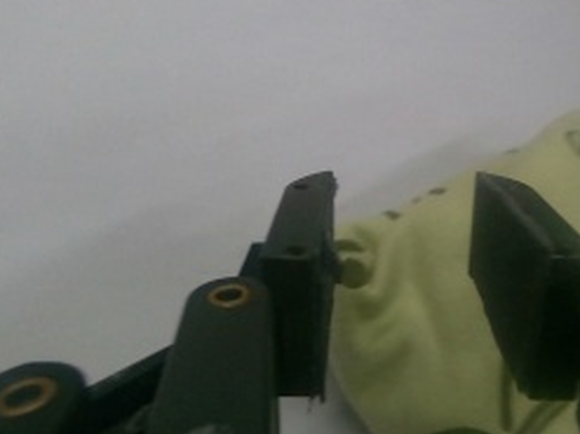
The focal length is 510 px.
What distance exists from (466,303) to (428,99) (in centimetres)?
11.0

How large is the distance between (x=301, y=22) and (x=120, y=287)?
140mm

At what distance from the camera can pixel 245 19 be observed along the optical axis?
214 mm

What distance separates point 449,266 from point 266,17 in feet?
0.45

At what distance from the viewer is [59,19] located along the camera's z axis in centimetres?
19.0

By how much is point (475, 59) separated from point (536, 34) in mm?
59

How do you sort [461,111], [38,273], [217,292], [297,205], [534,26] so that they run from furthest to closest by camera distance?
[534,26] → [461,111] → [38,273] → [297,205] → [217,292]

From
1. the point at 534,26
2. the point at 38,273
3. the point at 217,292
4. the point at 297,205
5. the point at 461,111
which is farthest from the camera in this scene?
the point at 534,26

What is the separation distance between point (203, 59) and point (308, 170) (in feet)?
0.20

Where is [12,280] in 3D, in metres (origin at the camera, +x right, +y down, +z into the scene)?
(-0.068, 0.016, 0.136)

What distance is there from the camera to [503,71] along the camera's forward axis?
23.7cm

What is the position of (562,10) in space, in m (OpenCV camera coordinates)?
(0.163, -0.124, 0.286)

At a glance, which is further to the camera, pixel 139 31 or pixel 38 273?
pixel 139 31

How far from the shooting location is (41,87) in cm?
17.2

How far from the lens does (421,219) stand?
158 millimetres

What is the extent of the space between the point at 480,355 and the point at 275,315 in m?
0.07

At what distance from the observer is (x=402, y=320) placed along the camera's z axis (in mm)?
129

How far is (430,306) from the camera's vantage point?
133mm

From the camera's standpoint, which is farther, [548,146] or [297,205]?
[548,146]

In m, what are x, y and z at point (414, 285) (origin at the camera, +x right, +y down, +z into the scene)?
(0.035, 0.019, 0.139)

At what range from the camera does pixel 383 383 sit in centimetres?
12.0

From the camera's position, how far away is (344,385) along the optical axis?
0.12 m
